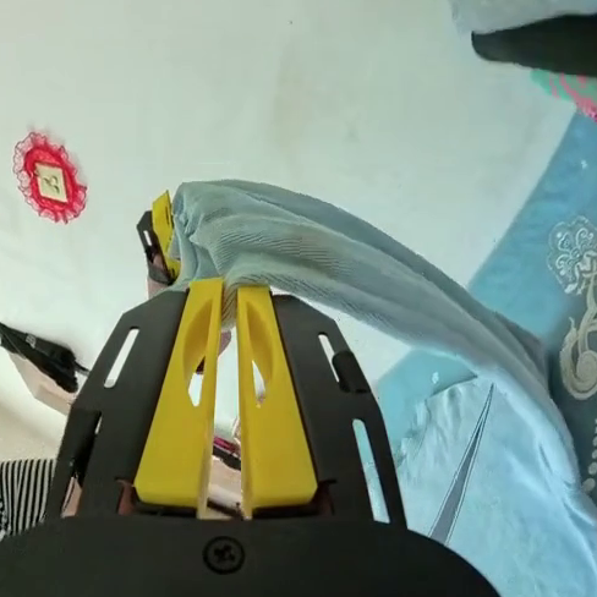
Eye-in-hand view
**Question:** What depth does the camera see pixel <266, 157> at? Answer in millimetres.
**Answer:** 741 millimetres

**Question:** camera-to-pixel <25, 433> minus camera-to-pixel <213, 18>? Answer in millimetres.
**Answer:** 2153 millimetres

**Question:** Tell me the distance between pixel <25, 433> and pixel <43, 137>. Answer in millimetres.
**Answer:** 3476 millimetres

**Question:** Is pixel <461, 536> farther from the camera than pixel <442, 190>? Return a boolean.
**Answer:** false

**Question:** Which lies at a shorter distance from the camera: pixel <149, 76> or pixel <43, 137>?
**Answer:** pixel <149, 76>

**Question:** Please compute the straight-line distance between pixel <442, 190> and pixel <213, 18>. Answer in millimetres.
**Answer:** 607 millimetres

**Question:** Checking: how far is pixel <461, 536> from pixel <149, 76>? Answer in millimetres.
**Answer:** 1128 millimetres

